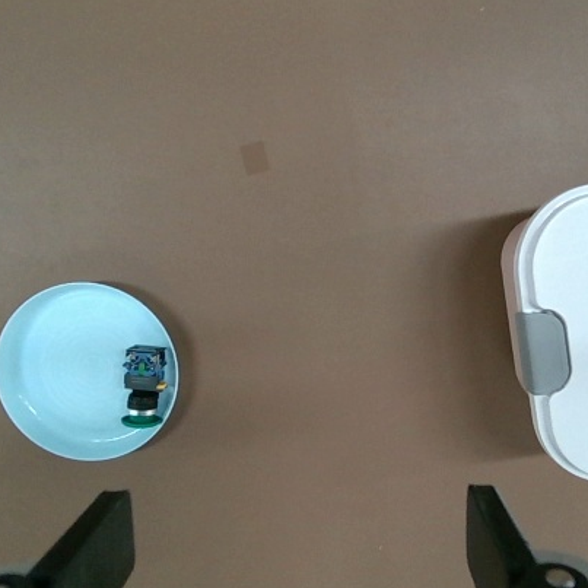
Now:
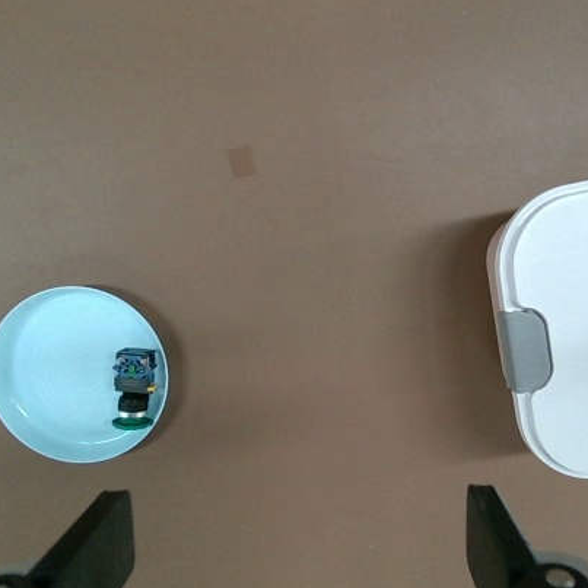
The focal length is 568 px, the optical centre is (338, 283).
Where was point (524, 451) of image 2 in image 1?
[538, 453]
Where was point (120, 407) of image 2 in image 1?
[129, 405]
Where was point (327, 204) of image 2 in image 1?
[340, 202]
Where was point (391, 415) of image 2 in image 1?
[403, 415]
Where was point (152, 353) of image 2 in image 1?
[162, 351]
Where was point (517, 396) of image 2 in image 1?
[534, 398]
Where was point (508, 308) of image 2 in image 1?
[526, 309]
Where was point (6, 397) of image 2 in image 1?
[15, 394]
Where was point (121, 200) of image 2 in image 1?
[132, 196]
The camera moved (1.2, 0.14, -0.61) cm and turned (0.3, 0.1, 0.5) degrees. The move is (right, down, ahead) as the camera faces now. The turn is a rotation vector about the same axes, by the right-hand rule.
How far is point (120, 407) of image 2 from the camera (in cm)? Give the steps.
Same point in image 1: (129, 405)
Lens distortion: small
With the camera's turn undone = (129, 405) rotated by (-0.3, -0.1, -0.5) degrees = (129, 410)
Shift in x = 129 − 120 = 9 px, too small to triangulate
Depth ≈ 56.3 cm
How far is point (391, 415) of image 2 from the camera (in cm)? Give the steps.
Same point in image 1: (403, 415)
Lens distortion: small
With the camera's turn undone = (403, 415) rotated by (-0.3, -0.1, -0.5) degrees = (403, 418)
Shift in x = 403 − 391 = 12 px
Pixels from centre = 403 − 338 = 65 px
Depth = (focal length × move right − pixels from centre × move ahead) ÷ shift = (568 × 1.2 − 65 × (-0.61)) ÷ 12 = (681.6 − (-39.65)) ÷ 12 = 721.25 ÷ 12 = 60.1 cm
